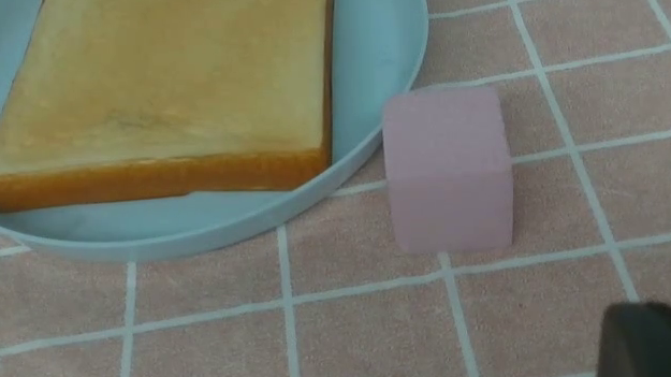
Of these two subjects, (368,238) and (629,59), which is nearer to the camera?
(368,238)

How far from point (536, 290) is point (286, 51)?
0.12 m

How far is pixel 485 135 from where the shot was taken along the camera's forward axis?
0.28 meters

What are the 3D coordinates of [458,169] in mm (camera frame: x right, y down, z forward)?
(35, -5, 275)

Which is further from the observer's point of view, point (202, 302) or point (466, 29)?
point (466, 29)

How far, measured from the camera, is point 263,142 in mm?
310

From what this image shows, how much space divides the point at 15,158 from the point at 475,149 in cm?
15.1

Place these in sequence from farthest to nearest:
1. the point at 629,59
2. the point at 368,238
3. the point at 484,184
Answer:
the point at 629,59 > the point at 368,238 > the point at 484,184

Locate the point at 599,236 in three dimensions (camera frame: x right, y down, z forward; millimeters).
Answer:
(78, 14, 290)

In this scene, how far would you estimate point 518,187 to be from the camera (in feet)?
1.01

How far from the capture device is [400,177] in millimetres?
279

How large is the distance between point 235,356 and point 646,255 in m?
0.12

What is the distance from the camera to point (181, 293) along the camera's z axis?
296 millimetres

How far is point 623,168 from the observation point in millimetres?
306

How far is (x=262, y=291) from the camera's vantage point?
29.3cm

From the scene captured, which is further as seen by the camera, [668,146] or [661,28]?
[661,28]

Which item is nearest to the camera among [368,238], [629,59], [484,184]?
[484,184]

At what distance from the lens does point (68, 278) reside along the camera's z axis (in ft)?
1.00

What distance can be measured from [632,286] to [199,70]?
0.527 ft

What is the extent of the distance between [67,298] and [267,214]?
0.221 feet

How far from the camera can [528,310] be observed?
276 mm

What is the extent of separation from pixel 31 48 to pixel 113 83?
45mm

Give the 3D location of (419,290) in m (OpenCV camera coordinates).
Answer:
(0.024, 0.030, 0.286)
